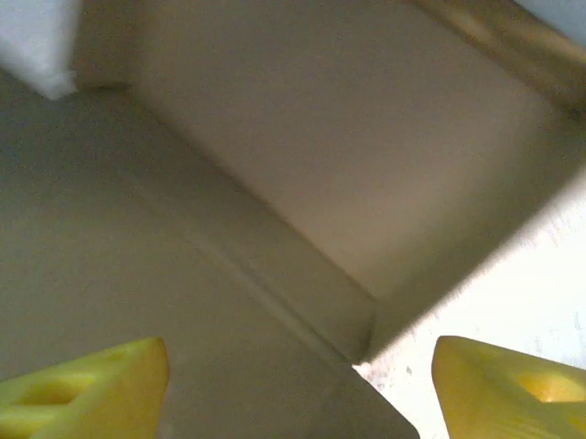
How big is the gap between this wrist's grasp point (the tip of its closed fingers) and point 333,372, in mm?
103

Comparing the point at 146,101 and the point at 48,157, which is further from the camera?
the point at 146,101

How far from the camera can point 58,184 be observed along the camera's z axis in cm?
19.5

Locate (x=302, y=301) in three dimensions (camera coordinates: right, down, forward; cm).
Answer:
(0.5, 4.7, 21.4)

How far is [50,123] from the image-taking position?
0.735 ft

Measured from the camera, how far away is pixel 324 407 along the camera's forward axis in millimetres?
165

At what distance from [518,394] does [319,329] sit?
0.480 feet

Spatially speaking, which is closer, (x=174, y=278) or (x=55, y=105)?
(x=174, y=278)

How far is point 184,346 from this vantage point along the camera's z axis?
0.164m

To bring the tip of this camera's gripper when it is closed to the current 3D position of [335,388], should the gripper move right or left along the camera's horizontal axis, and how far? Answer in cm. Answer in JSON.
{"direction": "right", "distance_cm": 1.9}

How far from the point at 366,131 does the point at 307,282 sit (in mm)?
101

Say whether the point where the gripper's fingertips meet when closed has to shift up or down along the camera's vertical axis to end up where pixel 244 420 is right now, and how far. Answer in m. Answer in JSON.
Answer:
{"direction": "down", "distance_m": 0.048}

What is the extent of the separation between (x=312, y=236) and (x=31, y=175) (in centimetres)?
17.2

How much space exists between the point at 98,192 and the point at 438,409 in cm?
26.5

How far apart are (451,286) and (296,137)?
5.44 inches

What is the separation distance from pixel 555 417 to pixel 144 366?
0.080 meters

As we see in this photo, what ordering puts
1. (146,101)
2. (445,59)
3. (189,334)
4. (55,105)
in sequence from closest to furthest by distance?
(189,334) → (445,59) → (55,105) → (146,101)

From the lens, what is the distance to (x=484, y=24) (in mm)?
179

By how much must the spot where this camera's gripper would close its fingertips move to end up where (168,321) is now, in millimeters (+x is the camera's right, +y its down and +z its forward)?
(-61, 12, 76)

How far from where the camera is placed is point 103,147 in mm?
229

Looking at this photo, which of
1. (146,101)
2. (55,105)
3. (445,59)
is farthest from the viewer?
(146,101)

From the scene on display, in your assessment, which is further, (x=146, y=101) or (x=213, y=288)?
(x=146, y=101)

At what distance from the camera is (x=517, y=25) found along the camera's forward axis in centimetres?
17.3

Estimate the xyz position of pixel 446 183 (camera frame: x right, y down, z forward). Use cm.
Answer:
(8.8, -2.3, 20.8)

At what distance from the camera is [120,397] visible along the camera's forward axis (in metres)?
0.071

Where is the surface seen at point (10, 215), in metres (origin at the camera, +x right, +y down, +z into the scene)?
(-0.137, -0.004, 0.171)

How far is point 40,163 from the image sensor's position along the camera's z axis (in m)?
0.199
